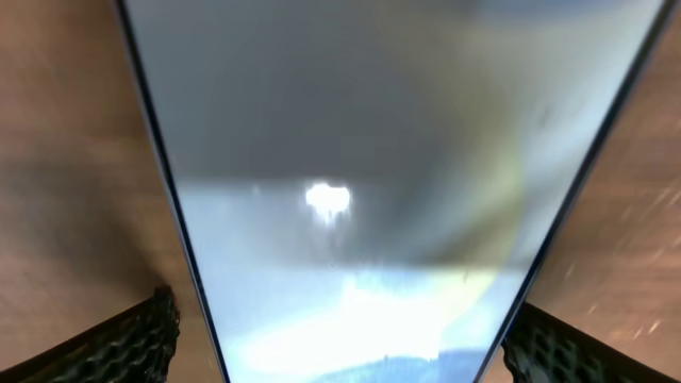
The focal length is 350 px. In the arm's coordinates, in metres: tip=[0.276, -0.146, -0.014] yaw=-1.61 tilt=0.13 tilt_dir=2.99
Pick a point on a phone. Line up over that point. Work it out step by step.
Phone: pixel (379, 129)
Going straight down, the gripper lands at: (338, 314)
Error right in the image ≈ 0.007 m
Error up in the image ≈ 0.055 m
Image right, in the arm's axes = (cos(yaw), sin(yaw)) = (cos(-1.61), sin(-1.61)) = (-0.039, -0.999)
Image up, in the arm's axes = (-sin(yaw), cos(yaw)) = (0.999, -0.039)
Move = error right · image right + error up · image up = 0.007 · (-0.039, -0.999) + 0.055 · (0.999, -0.039) = (0.055, -0.009) m
New position = tip + move = (0.276, -0.146) + (0.055, -0.009) = (0.331, -0.155) m
Length of the move = √(0.055² + (-0.009)²) = 0.056 m
Already lined up (within 0.02 m)? 0.056 ≥ 0.02, so no
